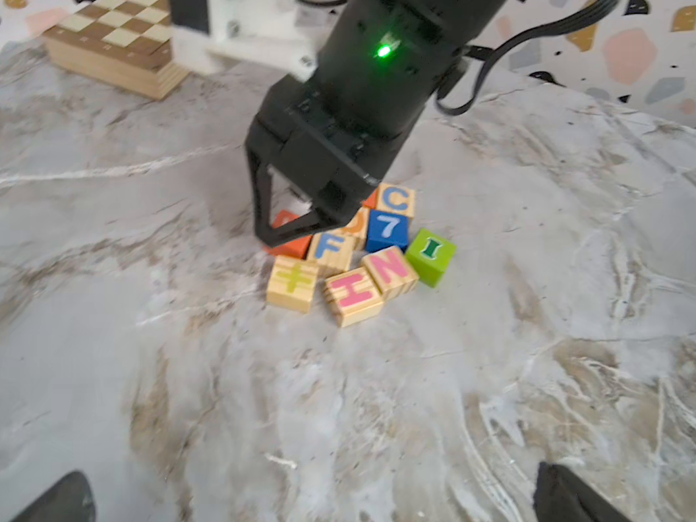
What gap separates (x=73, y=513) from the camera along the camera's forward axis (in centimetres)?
8.5

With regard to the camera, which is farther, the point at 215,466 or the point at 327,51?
the point at 215,466

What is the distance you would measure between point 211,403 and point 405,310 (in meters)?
0.14

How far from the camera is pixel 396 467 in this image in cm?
25.0

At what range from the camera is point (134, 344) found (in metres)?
0.26

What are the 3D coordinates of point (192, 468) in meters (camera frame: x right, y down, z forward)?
(-0.082, 0.100, 0.230)

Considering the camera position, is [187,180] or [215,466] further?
[187,180]

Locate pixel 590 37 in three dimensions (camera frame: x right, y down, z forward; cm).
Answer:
(29.1, -25.5, 55.1)

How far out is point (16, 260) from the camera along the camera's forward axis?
0.28 metres

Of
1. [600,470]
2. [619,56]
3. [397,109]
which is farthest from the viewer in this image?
[619,56]

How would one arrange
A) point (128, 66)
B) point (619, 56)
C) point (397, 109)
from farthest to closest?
point (619, 56), point (128, 66), point (397, 109)

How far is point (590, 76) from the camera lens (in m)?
0.58

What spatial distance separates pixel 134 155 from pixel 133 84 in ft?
0.28

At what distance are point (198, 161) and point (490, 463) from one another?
294 mm

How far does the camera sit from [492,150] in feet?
1.44

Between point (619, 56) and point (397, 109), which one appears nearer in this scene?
point (397, 109)

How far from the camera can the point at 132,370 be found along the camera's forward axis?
0.25m

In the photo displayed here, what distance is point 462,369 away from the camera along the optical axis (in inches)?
11.55

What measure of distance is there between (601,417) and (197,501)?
24.3 cm

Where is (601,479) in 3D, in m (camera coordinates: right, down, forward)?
(0.142, 0.115, 0.268)

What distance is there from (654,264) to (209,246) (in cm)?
35.7

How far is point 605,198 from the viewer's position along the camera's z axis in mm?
423

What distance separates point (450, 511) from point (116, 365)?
0.654ft
